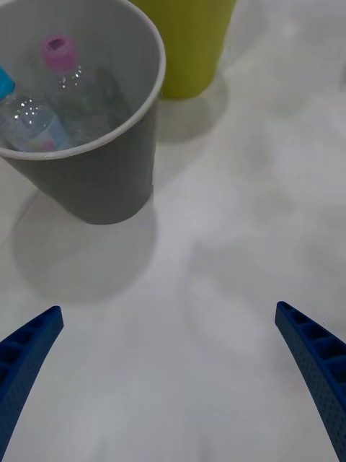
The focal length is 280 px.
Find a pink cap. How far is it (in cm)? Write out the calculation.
Position in the image: (57, 53)
Edges: (42, 54), (75, 51)
Size in pixels = sqrt((75 - 42)**2 + (54 - 51)**2) = 33 px
Real size ~ 3.3 cm
Depth = focal length * real size / size in pixels = 280 * 3.3 / 33 = 28.0 cm
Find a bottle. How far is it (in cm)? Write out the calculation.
Position in the image: (76, 94)
Edges: (51, 94), (97, 81)
Size in pixels = sqrt((97 - 51)**2 + (94 - 81)**2) = 48 px
Real size ~ 5.4 cm
Depth = focal length * real size / size in pixels = 280 * 5.4 / 48 = 31.5 cm
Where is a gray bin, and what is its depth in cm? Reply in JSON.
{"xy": [117, 175], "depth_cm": 29.2}
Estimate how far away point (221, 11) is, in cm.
38.6
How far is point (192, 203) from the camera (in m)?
0.461
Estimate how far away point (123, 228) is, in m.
0.448
